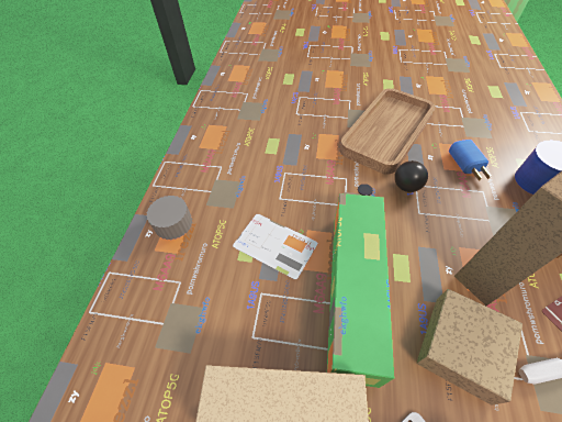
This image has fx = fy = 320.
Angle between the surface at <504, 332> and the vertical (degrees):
90
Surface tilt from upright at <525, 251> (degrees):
0
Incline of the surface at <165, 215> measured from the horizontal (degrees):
0
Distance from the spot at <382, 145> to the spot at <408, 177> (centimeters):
8.9
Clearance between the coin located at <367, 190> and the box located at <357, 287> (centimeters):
4.3
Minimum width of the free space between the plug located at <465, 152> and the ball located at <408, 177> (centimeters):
6.0
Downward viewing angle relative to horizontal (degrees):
54
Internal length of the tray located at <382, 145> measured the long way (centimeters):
15.1
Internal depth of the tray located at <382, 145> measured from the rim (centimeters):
1.2
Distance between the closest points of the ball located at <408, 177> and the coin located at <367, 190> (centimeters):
2.9
